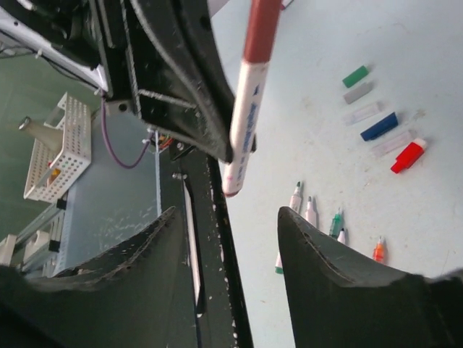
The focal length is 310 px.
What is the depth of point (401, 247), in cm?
29.1
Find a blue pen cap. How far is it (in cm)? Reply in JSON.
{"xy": [382, 127], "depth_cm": 34.0}
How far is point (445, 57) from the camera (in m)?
0.330
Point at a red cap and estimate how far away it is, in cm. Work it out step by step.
Position in the image: (414, 150)
Opposite edges: (393, 171), (424, 141)
Size in the image = sqrt((424 - 393)^2 + (171 - 141)^2) = 43 px
Real size: about 4.1 cm
Depth = focal length * real size / size in the image = 310 * 4.1 / 43 = 29.6 cm
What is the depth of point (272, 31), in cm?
12.3
